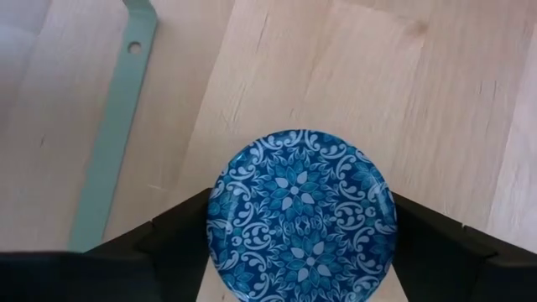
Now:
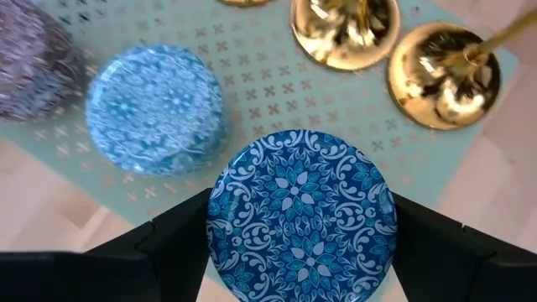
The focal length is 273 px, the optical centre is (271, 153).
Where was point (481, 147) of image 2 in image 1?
[338, 21]
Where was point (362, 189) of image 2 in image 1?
moved
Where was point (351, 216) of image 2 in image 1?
moved
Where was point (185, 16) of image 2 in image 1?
out of view
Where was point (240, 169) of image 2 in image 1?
moved
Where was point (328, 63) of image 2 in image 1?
out of view
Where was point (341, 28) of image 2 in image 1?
out of view
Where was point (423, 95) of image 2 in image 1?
out of view
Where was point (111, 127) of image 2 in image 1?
out of view
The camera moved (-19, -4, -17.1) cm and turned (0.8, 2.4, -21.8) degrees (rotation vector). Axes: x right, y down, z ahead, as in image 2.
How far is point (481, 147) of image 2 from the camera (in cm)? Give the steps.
Match in image 1: (338, 21)
Lens distortion: small
With the camera's turn undone = (338, 21) rotated by (-0.8, -2.4, 21.8) degrees = (368, 59)
Disparity in x = 368 - 481 = -113 px
Pixels from centre = 368 - 271 = 97 px
Depth = (focal length * move right - pixels from centre * move ahead) / disparity = (273 * (-19) - 97 * (-17.1)) / (-113) = (-5187 - (-1658.7)) / (-113) = -3528.3 / (-113) = 31.2 cm
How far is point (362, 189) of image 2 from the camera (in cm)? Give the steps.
Match in image 1: it moved, so can't triangulate
Estimated depth: about 8.5 cm
